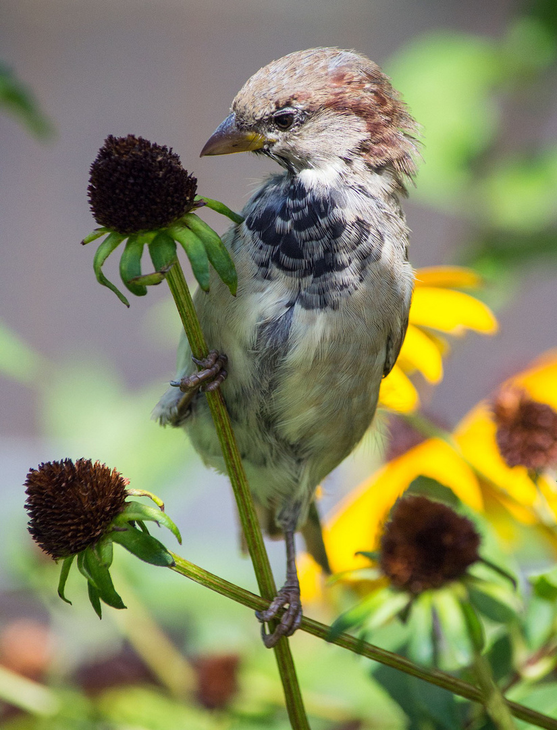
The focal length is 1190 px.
From the camera, how far is the yellow petal seen at (x=384, y=494), in mm? Use a full sentence.
Answer: The yellow petal seen at (x=384, y=494) has a depth from the camera of 251 millimeters.
What is the longest dimension of the spent flower head seen at (x=152, y=216), in mm? Use a full sentence.
Answer: The true length of the spent flower head seen at (x=152, y=216), not its pixel size, is 30 millimeters.
Ignore everything else; how wide is the sparrow seen at (x=307, y=289), in mm? Use a full sentence.
Answer: From the image, the width of the sparrow seen at (x=307, y=289) is estimated at 37 millimeters.
Which sits closer to the camera, the sparrow seen at (x=307, y=289) or the spent flower head seen at (x=152, y=216), in this frame? Use a full sentence.
Answer: In this photo, of the sparrow seen at (x=307, y=289) and the spent flower head seen at (x=152, y=216), the one closer to the camera is the spent flower head.
